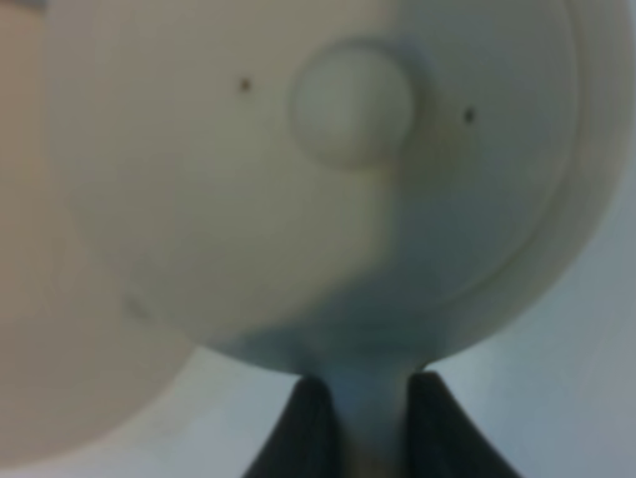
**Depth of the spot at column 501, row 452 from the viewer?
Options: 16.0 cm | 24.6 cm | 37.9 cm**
24.6 cm

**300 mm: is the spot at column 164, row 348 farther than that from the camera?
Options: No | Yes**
No

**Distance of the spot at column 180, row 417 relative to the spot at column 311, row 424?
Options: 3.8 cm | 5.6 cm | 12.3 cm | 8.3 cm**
12.3 cm

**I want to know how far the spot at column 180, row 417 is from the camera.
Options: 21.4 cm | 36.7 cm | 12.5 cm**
21.4 cm

